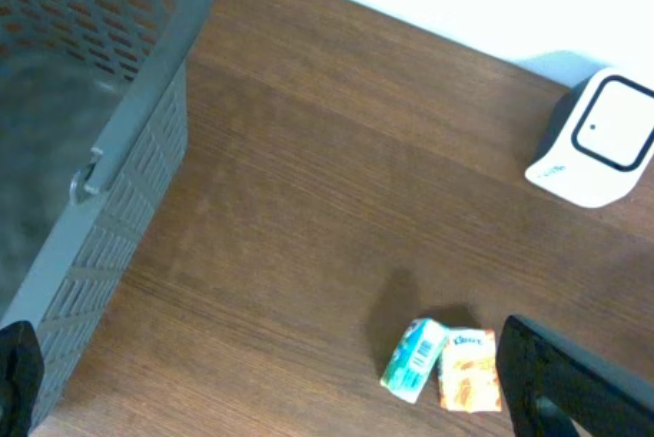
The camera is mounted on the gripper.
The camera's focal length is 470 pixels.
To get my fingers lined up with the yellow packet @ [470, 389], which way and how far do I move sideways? 7.5 inches right
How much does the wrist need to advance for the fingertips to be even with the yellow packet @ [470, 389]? About 9.7 inches
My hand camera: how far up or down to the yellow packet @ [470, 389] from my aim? 12.2 inches down
